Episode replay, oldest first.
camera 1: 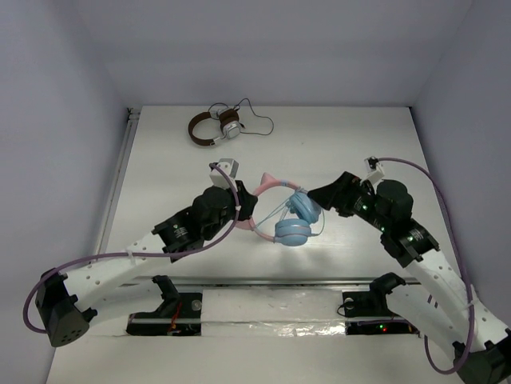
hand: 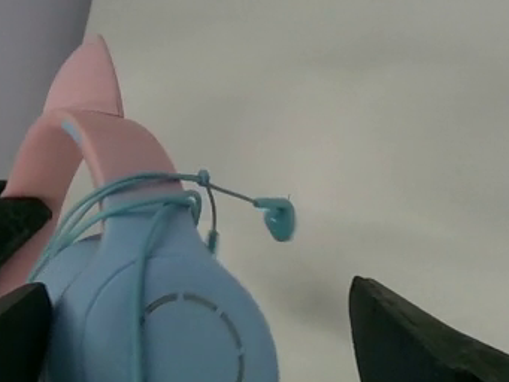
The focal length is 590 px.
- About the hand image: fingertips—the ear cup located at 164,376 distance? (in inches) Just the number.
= 1.0
